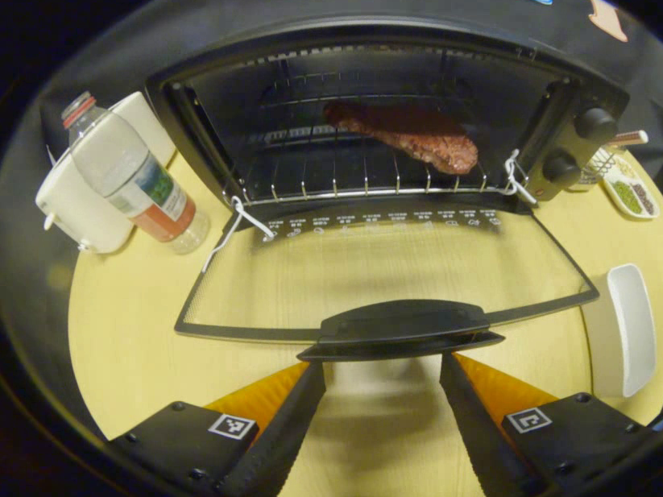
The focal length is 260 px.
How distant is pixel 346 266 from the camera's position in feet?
0.70

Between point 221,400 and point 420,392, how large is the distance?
5.35 inches

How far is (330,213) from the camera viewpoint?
240 mm

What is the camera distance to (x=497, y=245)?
0.20 meters

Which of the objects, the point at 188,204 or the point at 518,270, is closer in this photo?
the point at 518,270

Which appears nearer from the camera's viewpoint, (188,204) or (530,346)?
(530,346)

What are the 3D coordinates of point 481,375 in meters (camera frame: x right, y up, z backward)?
(0.070, -0.072, -0.096)

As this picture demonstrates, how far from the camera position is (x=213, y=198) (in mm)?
290

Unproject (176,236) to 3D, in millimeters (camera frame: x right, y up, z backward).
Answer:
(-164, 14, -234)

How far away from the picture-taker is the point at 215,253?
24.6cm

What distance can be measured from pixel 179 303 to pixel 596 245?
46.6 centimetres

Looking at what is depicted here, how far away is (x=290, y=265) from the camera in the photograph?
0.22 meters

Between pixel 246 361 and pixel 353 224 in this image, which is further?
pixel 353 224

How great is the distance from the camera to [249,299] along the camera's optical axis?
20.9 cm

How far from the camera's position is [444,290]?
0.610ft

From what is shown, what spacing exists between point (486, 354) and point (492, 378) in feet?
0.26

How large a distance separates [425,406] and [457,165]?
0.20m
